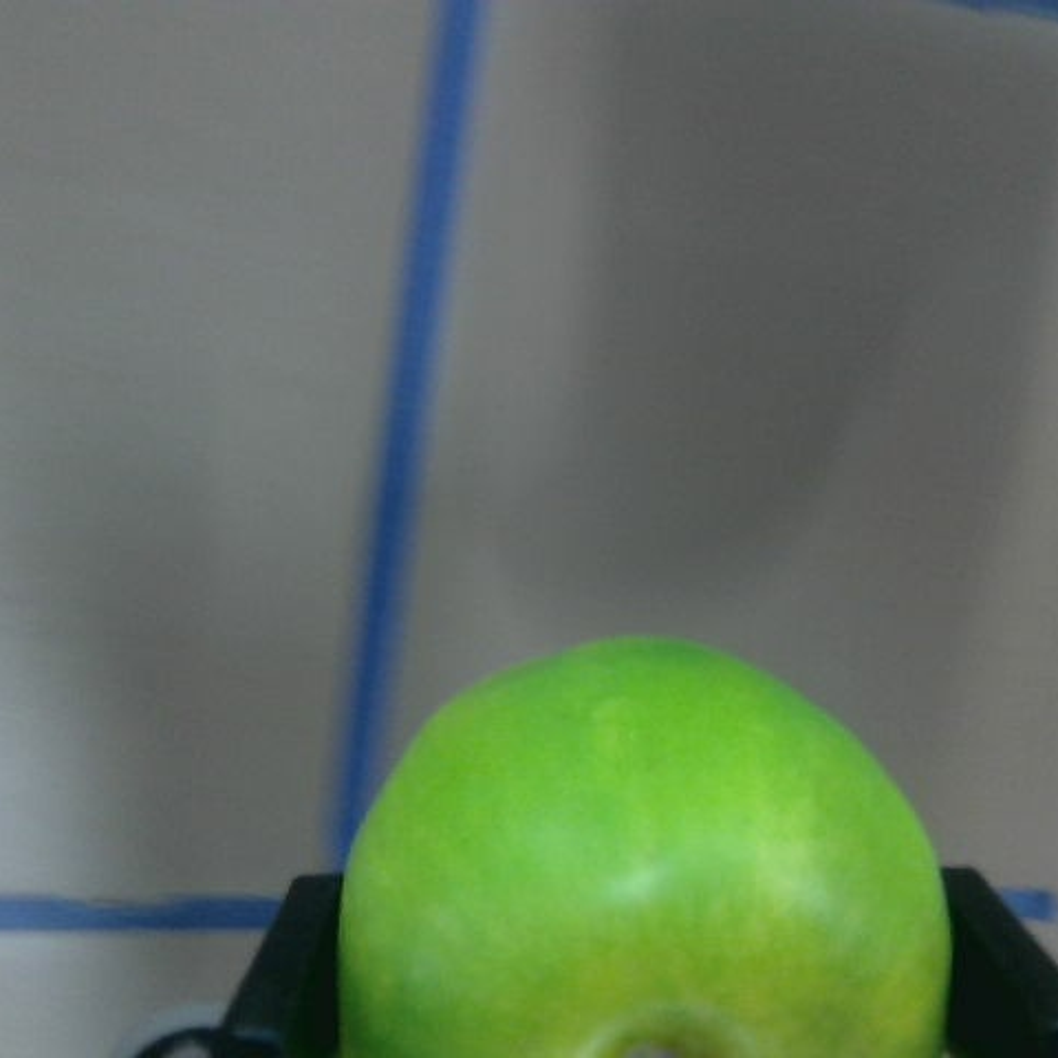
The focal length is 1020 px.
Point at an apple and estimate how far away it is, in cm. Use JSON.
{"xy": [629, 854], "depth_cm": 11.9}
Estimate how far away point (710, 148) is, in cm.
23.7
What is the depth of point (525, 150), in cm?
22.9
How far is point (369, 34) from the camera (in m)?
0.217
